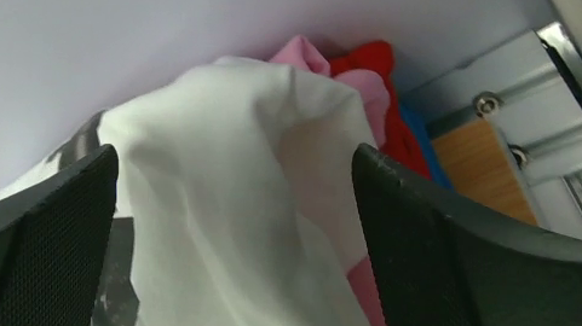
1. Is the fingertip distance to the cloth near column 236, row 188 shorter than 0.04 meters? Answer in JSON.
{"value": true}
